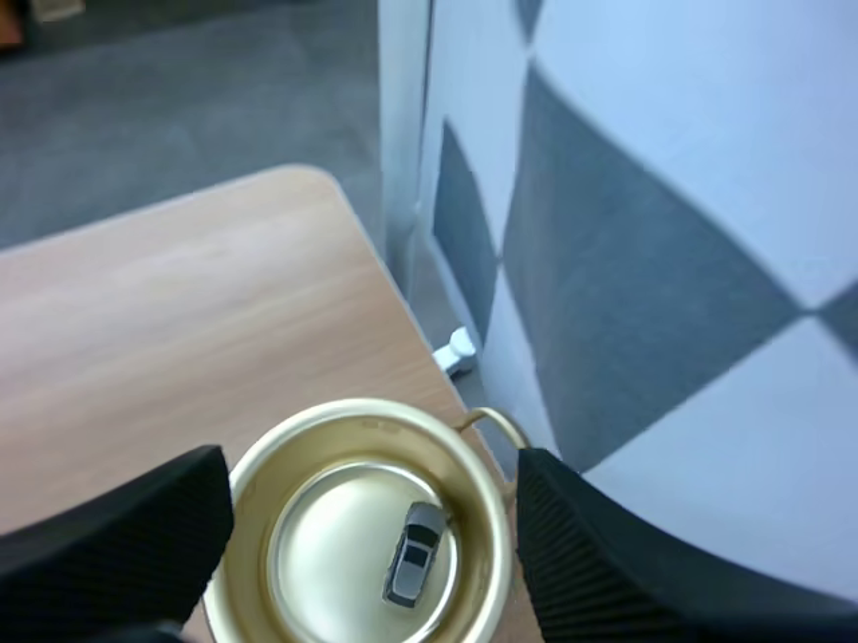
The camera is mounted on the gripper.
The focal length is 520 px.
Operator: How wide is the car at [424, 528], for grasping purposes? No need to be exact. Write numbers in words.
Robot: two centimetres
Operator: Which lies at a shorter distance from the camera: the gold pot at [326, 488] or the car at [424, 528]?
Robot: the car
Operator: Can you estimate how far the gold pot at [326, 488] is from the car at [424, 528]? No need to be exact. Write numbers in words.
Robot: nine centimetres
